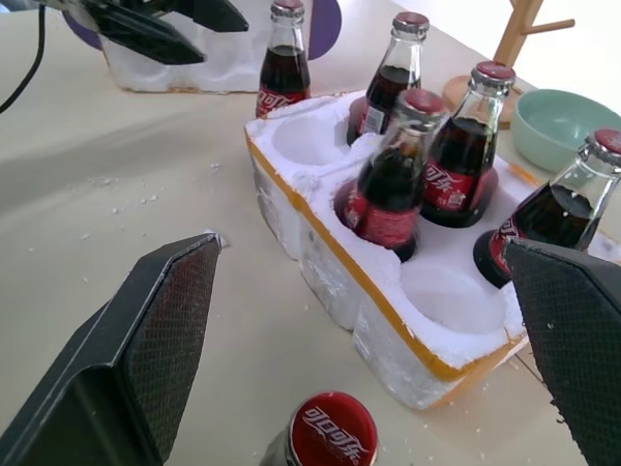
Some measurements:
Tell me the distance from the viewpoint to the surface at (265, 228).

395mm

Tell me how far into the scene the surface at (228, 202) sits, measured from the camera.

415mm

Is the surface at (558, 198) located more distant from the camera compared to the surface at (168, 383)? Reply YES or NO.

YES

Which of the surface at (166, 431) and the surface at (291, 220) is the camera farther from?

the surface at (291, 220)

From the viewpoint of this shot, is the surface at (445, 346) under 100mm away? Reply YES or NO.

NO

